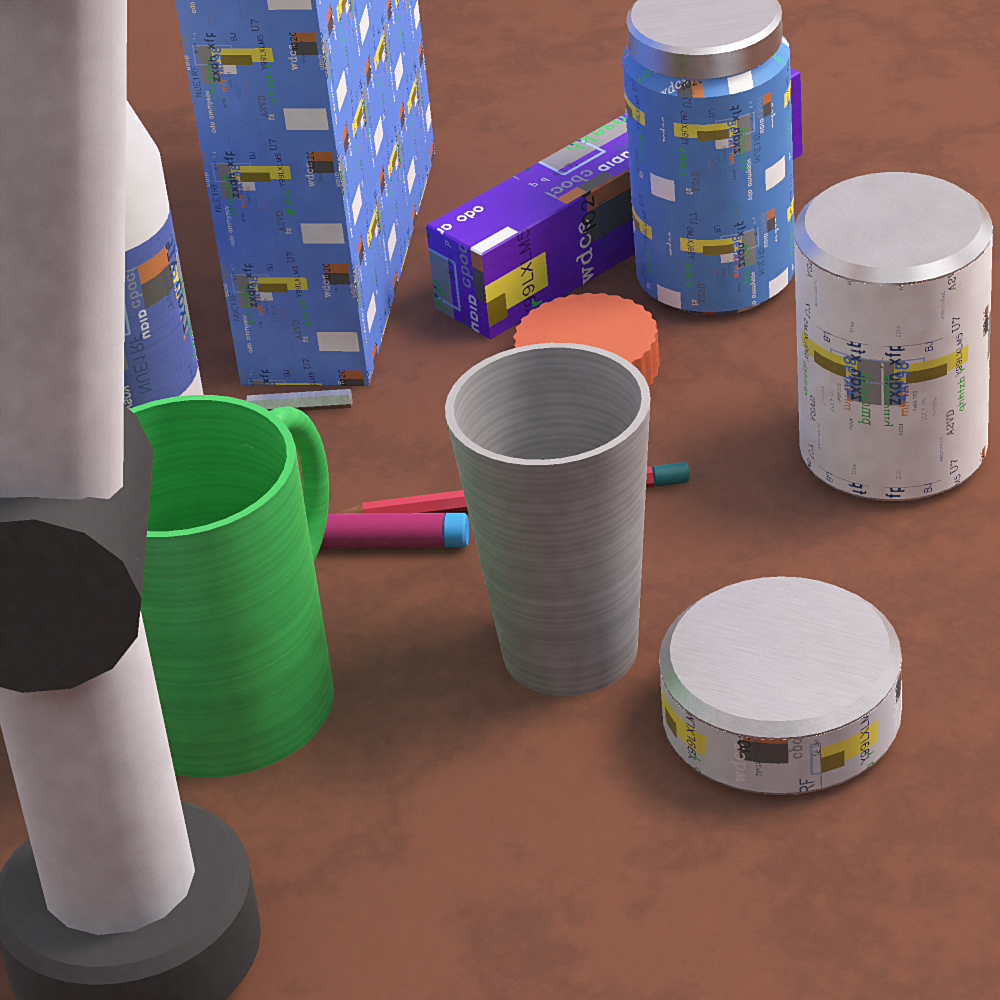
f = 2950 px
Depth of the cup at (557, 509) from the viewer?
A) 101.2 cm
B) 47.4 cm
A) 101.2 cm
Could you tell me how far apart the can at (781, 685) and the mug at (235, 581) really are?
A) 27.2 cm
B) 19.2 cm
B) 19.2 cm
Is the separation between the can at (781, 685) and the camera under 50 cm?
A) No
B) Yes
A) No
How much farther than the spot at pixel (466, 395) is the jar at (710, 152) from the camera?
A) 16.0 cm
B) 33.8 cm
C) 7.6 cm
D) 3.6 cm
A) 16.0 cm
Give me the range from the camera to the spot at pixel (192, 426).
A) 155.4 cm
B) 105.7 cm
B) 105.7 cm
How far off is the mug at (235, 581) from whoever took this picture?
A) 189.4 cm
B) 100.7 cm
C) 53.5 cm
B) 100.7 cm
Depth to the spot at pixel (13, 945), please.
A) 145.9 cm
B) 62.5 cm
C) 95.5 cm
C) 95.5 cm
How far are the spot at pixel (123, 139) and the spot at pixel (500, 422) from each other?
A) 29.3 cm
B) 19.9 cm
A) 29.3 cm
